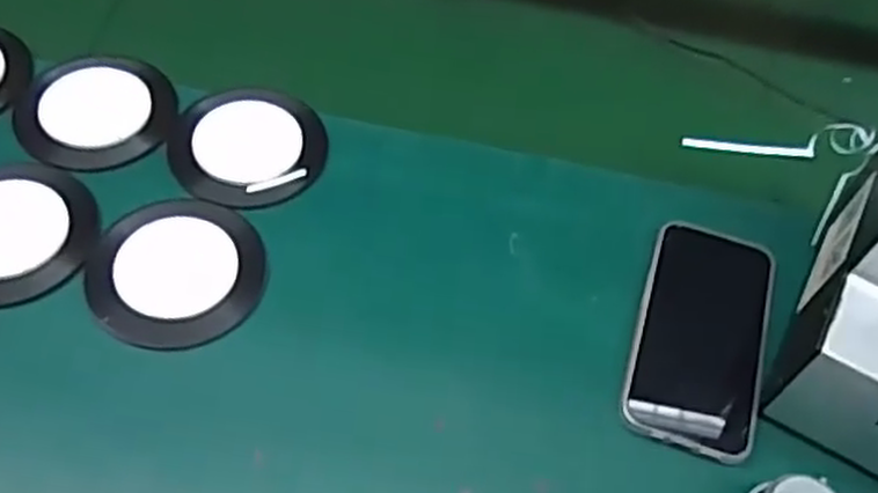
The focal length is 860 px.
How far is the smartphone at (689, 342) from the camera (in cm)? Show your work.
Edges: (719, 233), (682, 447)
Actual span across the line of sight: about 12.8 cm
Apparent span = sqrt((719 - 682)^2 + (447 - 233)^2) = 217 px
Depth = focal length * actual span / apparent span = 860 * 12.8 / 217 = 50.7 cm
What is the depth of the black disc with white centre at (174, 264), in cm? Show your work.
Edges: (84, 274), (266, 274)
Actual span across the line of sight: about 10.6 cm
Apparent span = 266 - 84 = 182 px
Depth = focal length * actual span / apparent span = 860 * 10.6 / 182 = 50.1 cm
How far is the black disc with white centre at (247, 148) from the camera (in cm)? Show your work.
Edges: (166, 148), (328, 148)
Actual span across the line of sight: about 10.6 cm
Apparent span = 328 - 166 = 162 px
Depth = focal length * actual span / apparent span = 860 * 10.6 / 162 = 56.3 cm
